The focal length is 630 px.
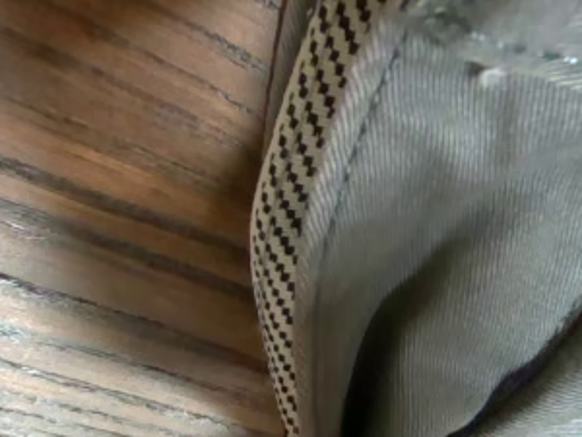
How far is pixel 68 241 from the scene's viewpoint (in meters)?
0.078

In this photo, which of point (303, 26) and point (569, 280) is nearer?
point (303, 26)

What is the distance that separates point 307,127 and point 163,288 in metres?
0.029

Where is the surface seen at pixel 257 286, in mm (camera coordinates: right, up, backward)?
(-4, -8, -78)

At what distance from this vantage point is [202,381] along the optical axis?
90 mm

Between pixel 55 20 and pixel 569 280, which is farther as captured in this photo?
pixel 569 280

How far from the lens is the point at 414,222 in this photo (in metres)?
0.082

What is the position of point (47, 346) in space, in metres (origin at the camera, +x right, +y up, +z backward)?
(-0.032, -0.017, -0.085)

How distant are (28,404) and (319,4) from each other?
0.218ft

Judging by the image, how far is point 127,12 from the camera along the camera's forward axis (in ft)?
0.216

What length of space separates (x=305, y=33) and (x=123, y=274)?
0.037 meters

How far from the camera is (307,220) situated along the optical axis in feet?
0.247

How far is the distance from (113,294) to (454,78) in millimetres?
50

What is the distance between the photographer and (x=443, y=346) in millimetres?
90

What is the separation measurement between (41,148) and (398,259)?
0.046 meters

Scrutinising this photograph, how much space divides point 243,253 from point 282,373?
0.016 metres

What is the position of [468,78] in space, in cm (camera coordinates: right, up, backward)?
(2.1, 1.6, -7.2)

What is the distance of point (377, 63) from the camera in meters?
0.068

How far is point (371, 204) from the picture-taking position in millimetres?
78

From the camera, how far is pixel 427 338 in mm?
89
